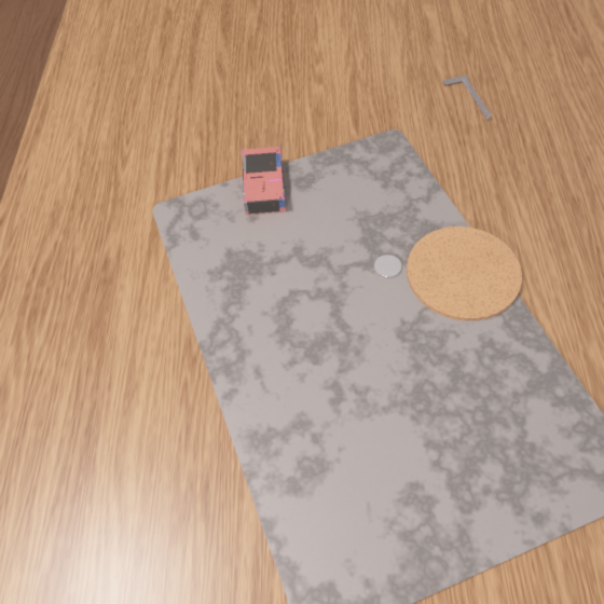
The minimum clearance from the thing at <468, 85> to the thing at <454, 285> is 5.4 inches.
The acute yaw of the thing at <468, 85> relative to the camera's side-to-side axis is 75°.
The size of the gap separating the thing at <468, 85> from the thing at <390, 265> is 7.4 inches.
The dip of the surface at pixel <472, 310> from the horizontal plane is 0°.
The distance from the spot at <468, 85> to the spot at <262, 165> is 9.0 inches.
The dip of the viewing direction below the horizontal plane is 57°.
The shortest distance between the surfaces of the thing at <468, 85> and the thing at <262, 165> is 7.3 inches.
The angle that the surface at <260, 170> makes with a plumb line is 90°.
